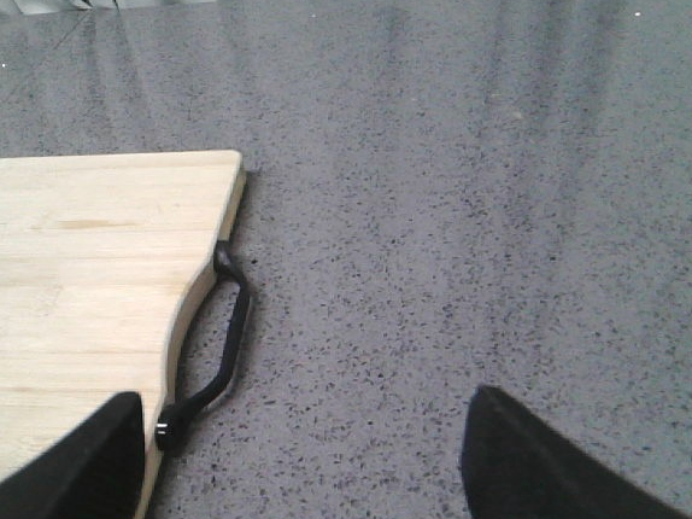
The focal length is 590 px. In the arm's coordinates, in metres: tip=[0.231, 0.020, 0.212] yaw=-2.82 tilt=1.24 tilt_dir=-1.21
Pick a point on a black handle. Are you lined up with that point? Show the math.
Black handle: at (179, 414)
Going straight down, the gripper lands: below the image
Offset right in the image ≈ -0.062 m
Offset up in the image ≈ 0.070 m
Image right, in the arm's axes = (cos(yaw), sin(yaw)) = (cos(-2.82), sin(-2.82)) = (-0.949, -0.316)
Image up, in the arm's axes = (-sin(yaw), cos(yaw)) = (0.316, -0.949)
Move = offset right * image right + offset up * image up = -0.062 * (-0.949, -0.316) + 0.070 * (0.316, -0.949) = (0.081, -0.047) m
Target = tip + move = (0.231, 0.020) + (0.081, -0.047) = (0.312, -0.027) m
Length of the move = sqrt(0.081^2 + (-0.047)^2) = 0.094 m
Lined up (within 0.02 m)? 0.094 >= 0.02, so no
